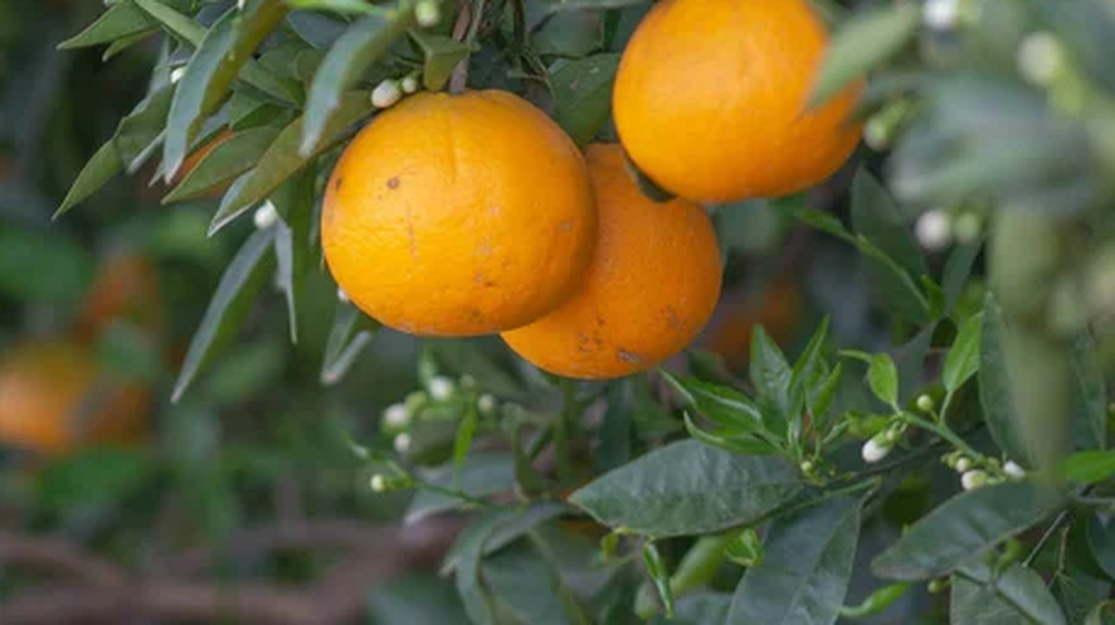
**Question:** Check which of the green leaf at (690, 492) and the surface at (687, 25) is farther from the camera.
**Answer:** the green leaf at (690, 492)

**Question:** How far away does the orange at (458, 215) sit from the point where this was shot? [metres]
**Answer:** 0.690 m

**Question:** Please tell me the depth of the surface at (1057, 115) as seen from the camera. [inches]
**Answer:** 21.0 in

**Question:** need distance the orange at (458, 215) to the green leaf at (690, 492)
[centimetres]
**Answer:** 15.2 cm

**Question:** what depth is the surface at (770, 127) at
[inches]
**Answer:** 25.8 in

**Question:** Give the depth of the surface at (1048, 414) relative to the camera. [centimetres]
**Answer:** 57.5 cm

